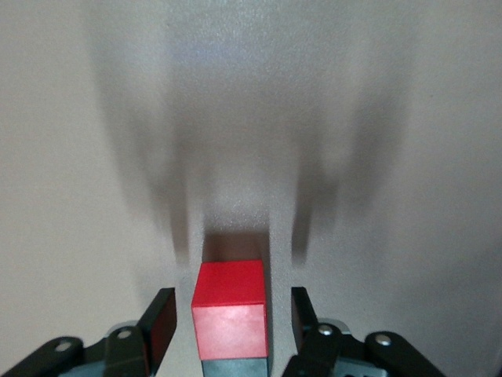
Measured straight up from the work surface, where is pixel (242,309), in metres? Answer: 0.037 meters
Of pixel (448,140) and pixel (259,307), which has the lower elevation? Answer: Pixel (448,140)
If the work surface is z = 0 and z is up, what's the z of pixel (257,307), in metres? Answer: 0.037 meters
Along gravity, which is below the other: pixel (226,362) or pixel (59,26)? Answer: Pixel (59,26)
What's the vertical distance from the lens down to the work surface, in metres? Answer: 0.148 meters
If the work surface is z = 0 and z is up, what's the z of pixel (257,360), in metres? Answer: 0.036 meters
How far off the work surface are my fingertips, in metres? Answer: 0.015 meters
